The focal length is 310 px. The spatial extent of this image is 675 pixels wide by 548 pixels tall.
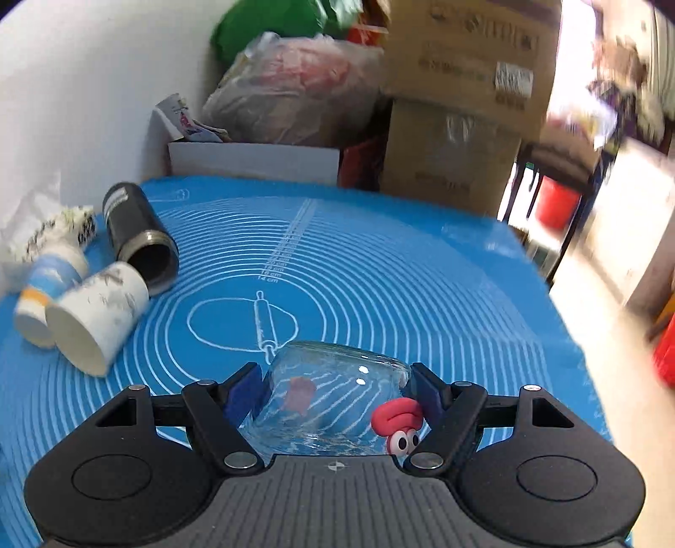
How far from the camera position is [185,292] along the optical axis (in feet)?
0.906

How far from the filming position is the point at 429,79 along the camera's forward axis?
361mm

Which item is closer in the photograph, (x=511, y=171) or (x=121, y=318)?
(x=121, y=318)

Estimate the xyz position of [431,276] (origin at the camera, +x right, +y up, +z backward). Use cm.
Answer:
(10.3, 2.2, -33.6)

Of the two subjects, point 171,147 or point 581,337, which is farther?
point 581,337

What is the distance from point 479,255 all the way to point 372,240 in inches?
5.70

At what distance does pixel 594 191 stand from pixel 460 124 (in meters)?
0.339

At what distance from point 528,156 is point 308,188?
430 mm

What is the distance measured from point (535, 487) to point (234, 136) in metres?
0.625

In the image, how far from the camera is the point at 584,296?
1209 mm

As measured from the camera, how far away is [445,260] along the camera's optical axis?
0.365 metres

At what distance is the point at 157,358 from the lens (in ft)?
0.700

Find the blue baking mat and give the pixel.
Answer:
[379, 274]

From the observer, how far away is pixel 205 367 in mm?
215

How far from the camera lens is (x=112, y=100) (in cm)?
34.8

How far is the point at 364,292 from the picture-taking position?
302mm

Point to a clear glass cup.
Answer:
(333, 396)

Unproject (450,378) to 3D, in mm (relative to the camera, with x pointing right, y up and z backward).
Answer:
(88, -64, -230)

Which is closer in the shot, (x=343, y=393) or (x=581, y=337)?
(x=343, y=393)
